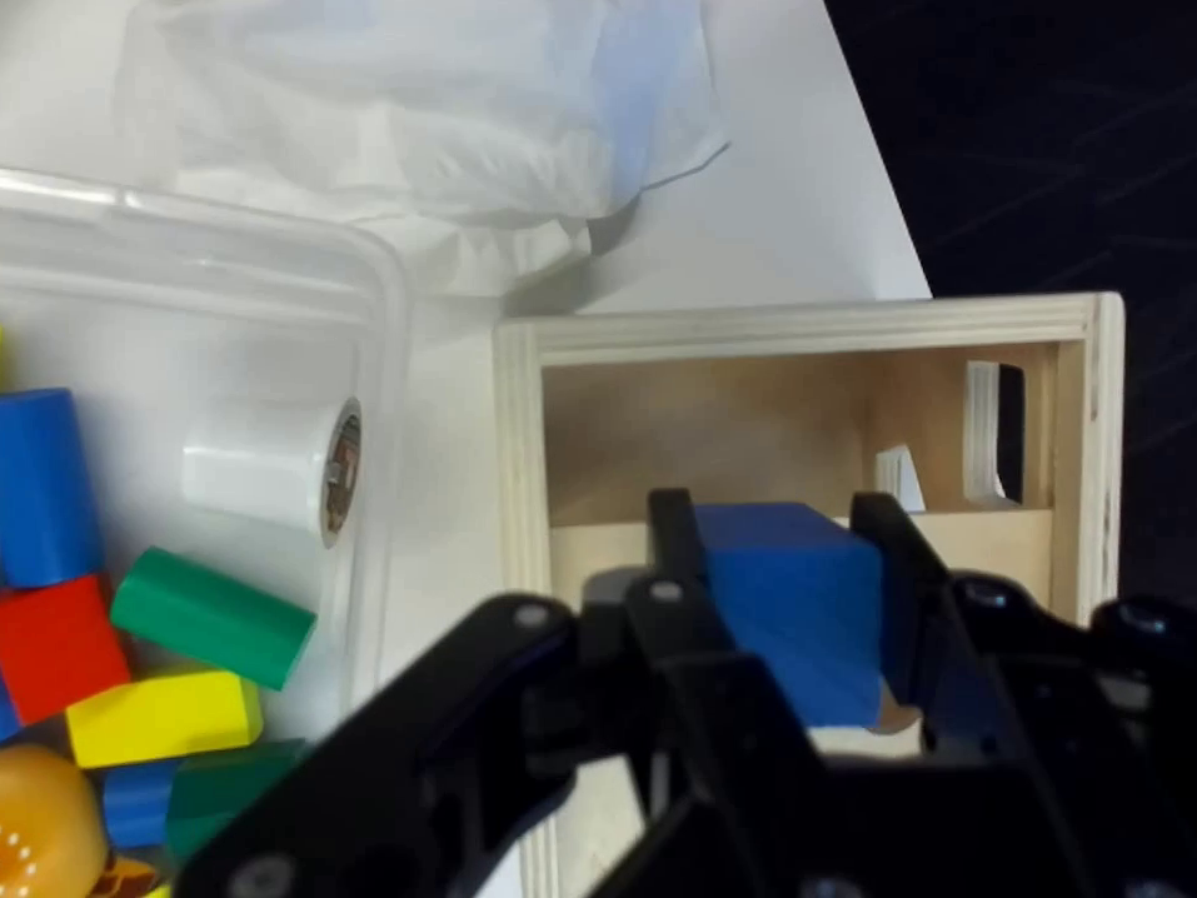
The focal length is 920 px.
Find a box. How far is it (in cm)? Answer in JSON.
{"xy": [742, 405], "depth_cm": 33.9}
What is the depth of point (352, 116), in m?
0.278
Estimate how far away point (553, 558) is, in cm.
21.6
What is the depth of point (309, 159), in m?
0.278
